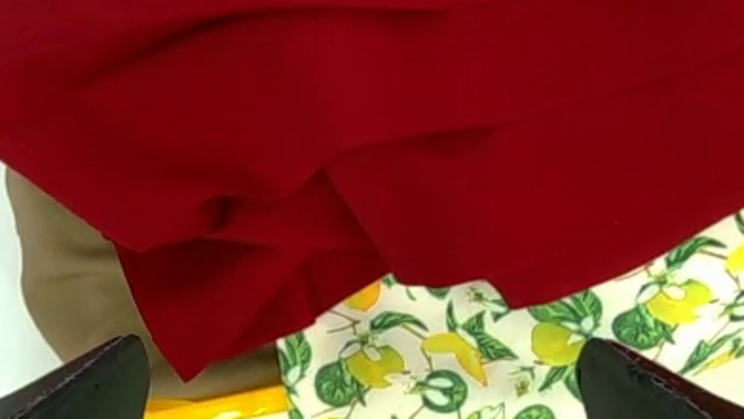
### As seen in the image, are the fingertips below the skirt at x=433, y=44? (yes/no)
yes

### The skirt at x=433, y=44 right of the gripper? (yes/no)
yes

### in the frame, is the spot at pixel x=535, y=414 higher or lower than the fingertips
lower

